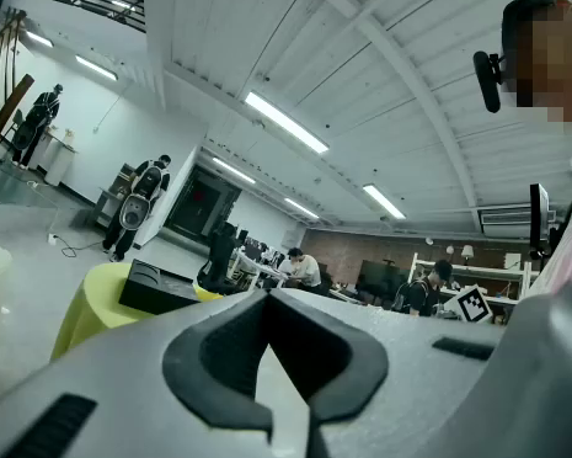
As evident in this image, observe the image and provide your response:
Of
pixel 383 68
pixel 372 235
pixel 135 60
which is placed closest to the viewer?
pixel 383 68

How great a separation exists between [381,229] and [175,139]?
17.437 feet

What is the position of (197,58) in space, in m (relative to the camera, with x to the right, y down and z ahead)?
(-1.168, -2.302, 1.713)

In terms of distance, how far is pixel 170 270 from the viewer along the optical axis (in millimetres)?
2839

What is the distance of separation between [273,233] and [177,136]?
3.410 meters

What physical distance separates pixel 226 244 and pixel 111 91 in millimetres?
4055

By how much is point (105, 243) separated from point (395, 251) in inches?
224.87

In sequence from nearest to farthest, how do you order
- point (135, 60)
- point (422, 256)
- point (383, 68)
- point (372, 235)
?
point (383, 68) → point (135, 60) → point (422, 256) → point (372, 235)

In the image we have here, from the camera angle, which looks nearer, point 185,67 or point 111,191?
point 185,67

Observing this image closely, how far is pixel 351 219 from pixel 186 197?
178.83 inches

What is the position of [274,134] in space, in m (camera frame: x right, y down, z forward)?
(-0.156, -1.507, 2.737)

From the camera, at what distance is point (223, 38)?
1.383 m

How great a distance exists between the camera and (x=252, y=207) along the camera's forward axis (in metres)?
4.882

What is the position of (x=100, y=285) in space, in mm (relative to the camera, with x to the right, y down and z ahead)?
(-566, 202, 418)

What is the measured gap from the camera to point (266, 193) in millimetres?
4888

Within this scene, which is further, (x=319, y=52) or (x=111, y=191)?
(x=111, y=191)

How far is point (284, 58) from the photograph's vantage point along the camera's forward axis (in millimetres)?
1504

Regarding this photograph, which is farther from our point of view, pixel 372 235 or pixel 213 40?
pixel 372 235

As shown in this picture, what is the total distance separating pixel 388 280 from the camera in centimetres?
402.1

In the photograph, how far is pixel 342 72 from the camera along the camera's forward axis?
150.0 cm

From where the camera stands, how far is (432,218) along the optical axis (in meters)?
3.690

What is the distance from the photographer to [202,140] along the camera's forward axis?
3.716 metres

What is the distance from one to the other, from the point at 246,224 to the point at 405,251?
3996 mm
